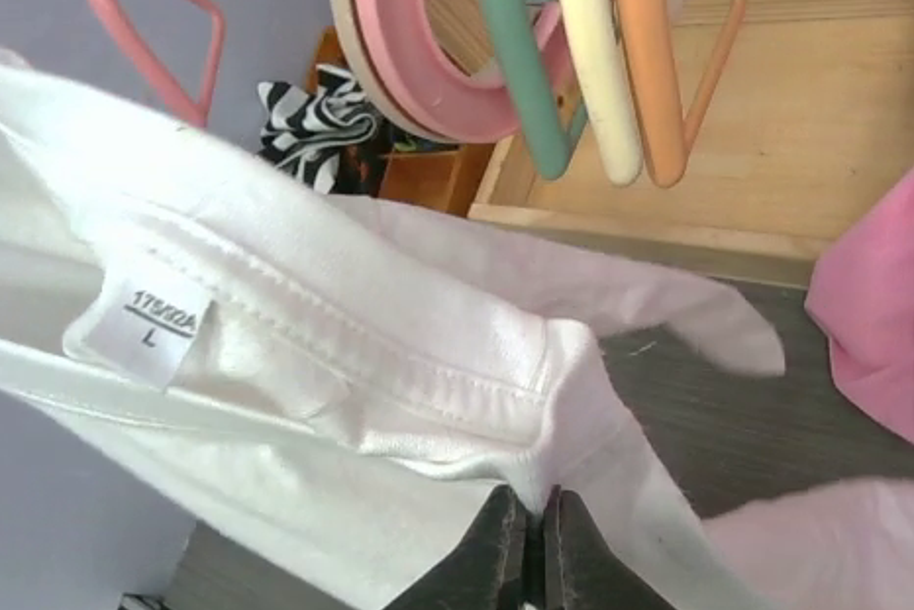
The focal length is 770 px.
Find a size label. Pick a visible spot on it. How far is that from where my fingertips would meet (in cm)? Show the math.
Where the fingertips would meet: at (535, 503), depth ~ 14.9 cm
Size label: at (140, 328), depth ~ 14.3 cm
Ahead = object depth - fingertip depth = 14.3 - 14.9 = -0.6 cm
Right of the fingertips ~ -7.4 cm
Down from the fingertips ~ -3.3 cm
Distance = sqrt(ahead**2 + right**2 + down**2) = sqrt((-0.6)**2 + (-7.4)**2 + (-3.3)**2) = 8.1 cm
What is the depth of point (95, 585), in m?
0.794
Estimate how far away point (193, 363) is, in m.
0.147
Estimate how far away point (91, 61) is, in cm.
67.9
